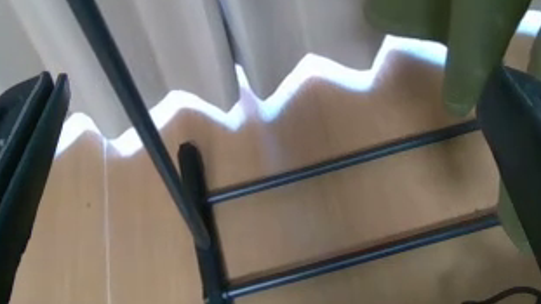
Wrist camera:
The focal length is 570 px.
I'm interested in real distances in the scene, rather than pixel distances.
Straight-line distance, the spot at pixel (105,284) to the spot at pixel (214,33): four hundred forty-six millimetres.
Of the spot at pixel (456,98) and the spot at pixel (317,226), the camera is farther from the spot at pixel (317,226).
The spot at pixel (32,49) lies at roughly eight hundred ninety millimetres from the camera.
